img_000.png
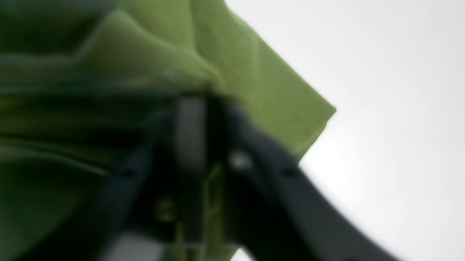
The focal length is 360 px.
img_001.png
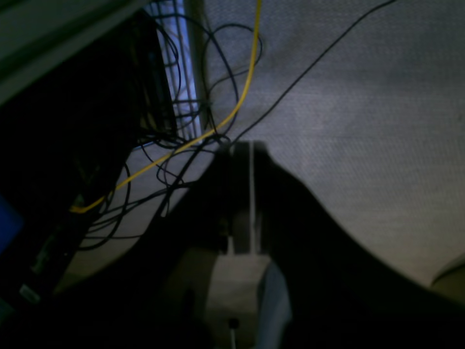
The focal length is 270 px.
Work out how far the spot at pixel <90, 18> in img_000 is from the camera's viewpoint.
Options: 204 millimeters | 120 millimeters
120 millimeters
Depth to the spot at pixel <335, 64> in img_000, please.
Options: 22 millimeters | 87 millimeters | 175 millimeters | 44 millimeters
175 millimeters
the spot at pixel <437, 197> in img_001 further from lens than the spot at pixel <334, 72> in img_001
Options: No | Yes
Yes
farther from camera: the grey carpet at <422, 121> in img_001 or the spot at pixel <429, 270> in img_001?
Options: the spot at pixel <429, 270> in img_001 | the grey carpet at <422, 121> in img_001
the spot at pixel <429, 270> in img_001
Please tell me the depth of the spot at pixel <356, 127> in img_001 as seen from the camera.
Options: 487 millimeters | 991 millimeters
487 millimeters
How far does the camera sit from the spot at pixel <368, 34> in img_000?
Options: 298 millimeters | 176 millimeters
176 millimeters
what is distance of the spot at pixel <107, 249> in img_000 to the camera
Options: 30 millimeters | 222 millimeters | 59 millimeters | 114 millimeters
59 millimeters
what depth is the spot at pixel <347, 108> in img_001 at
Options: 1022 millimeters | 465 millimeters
465 millimeters
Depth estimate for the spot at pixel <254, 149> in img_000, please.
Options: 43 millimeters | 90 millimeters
90 millimeters
